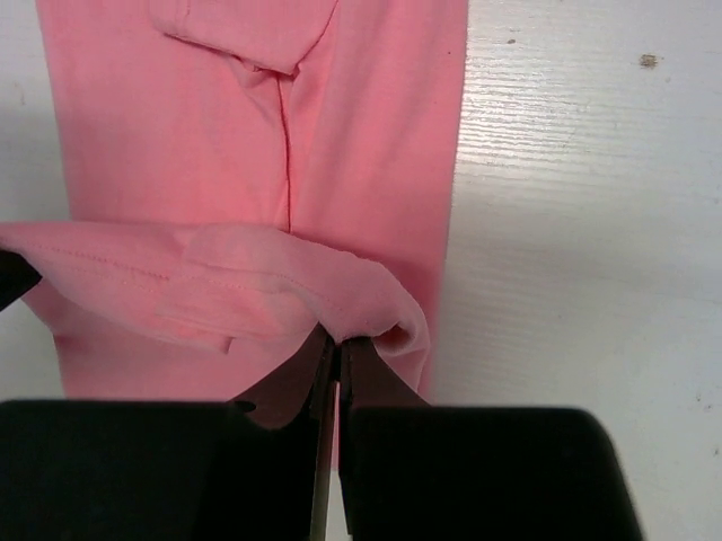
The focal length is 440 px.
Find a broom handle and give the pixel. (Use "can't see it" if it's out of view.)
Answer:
can't see it
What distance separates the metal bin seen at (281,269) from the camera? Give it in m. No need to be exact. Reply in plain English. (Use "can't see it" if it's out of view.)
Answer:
can't see it
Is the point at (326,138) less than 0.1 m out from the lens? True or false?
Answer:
false
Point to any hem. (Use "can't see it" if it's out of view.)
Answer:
(227,283)
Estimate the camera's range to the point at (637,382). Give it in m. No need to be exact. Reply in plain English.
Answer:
It's about 0.21 m away.
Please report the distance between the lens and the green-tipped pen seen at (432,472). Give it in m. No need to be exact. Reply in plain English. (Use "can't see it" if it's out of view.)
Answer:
can't see it
